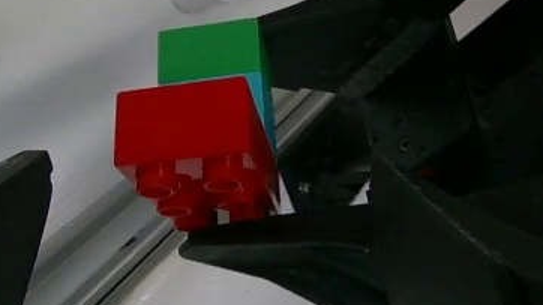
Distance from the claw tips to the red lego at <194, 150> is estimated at 1.8 cm.
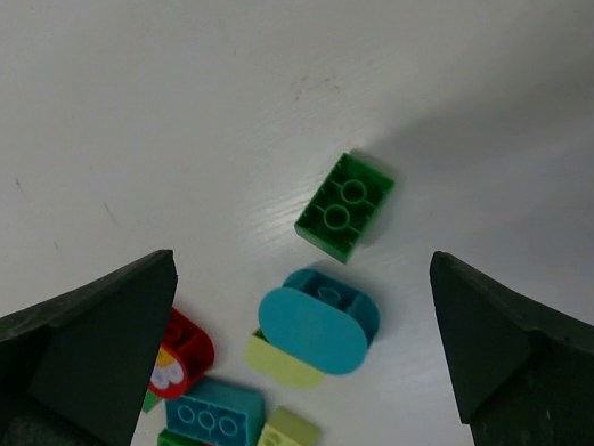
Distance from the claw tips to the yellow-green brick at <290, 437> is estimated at 17.4 cm.
